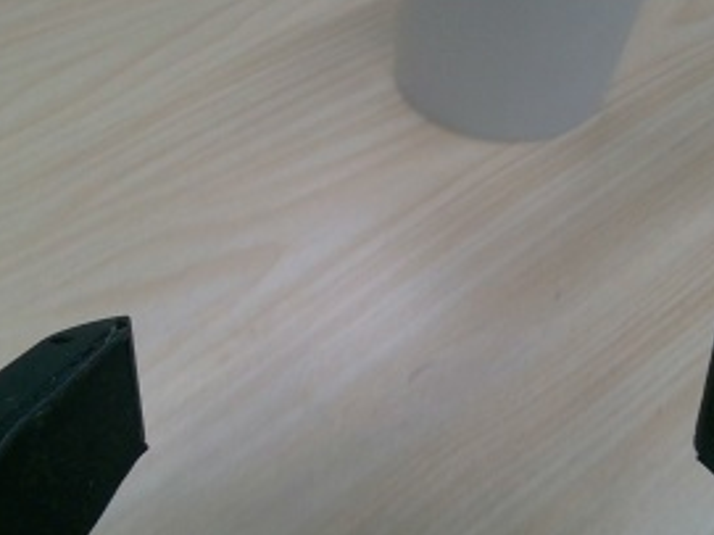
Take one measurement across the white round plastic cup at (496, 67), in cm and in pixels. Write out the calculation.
Actual size ≈ 7.6 cm
Edges: (396, 67), (615, 67)
Size in the image = 615 - 396 = 219 px
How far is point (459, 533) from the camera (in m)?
0.14
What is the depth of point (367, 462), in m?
0.14
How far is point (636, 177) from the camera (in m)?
0.20
